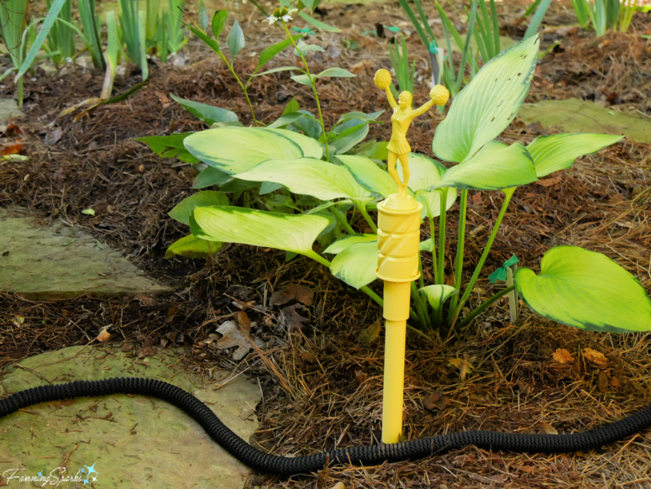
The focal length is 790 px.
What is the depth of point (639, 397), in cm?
92.7
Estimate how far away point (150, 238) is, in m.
1.246
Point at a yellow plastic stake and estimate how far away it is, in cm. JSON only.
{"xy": [398, 252], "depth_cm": 76.9}
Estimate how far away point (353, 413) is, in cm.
94.3
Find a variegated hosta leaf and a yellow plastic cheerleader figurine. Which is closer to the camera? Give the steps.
Variegated hosta leaf: pixel (258, 227), depth ≈ 86.9 cm
Yellow plastic cheerleader figurine: pixel (404, 124), depth ≈ 76.4 cm
Compare the depths: 76.4 < 86.9
Closer: yellow plastic cheerleader figurine
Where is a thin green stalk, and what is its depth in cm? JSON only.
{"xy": [486, 252], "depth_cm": 100.4}
